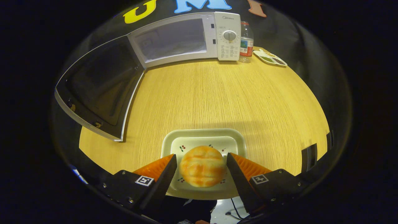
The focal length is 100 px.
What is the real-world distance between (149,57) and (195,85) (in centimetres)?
27.6

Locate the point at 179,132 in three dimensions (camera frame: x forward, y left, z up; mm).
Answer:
(196, 45, -36)

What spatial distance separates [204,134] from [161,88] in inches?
8.55

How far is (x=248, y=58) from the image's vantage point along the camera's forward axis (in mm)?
300

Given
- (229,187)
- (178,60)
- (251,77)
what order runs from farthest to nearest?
1. (178,60)
2. (251,77)
3. (229,187)

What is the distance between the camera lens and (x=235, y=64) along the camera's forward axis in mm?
313

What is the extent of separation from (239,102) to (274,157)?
168 mm

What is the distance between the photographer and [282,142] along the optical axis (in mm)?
168

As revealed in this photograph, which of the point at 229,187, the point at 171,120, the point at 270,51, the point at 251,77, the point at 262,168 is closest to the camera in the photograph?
the point at 262,168

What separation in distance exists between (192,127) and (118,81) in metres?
0.275

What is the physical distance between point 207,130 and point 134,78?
1.116ft

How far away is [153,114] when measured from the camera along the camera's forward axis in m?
0.249

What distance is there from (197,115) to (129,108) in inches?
9.25

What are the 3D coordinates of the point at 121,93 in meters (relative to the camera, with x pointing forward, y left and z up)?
(0.231, 0.241, 0.077)

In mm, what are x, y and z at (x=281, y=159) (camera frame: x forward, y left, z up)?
(150, -174, -110)

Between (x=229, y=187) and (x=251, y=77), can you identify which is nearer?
(x=229, y=187)

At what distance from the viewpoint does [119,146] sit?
0.214 m

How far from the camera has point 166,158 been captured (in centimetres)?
12.8

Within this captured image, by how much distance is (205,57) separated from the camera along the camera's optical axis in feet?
1.084

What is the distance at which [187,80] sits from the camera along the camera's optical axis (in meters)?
0.295

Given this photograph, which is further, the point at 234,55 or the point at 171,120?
the point at 234,55

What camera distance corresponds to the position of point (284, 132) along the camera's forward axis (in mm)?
178

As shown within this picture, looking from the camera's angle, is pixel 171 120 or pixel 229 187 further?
pixel 171 120
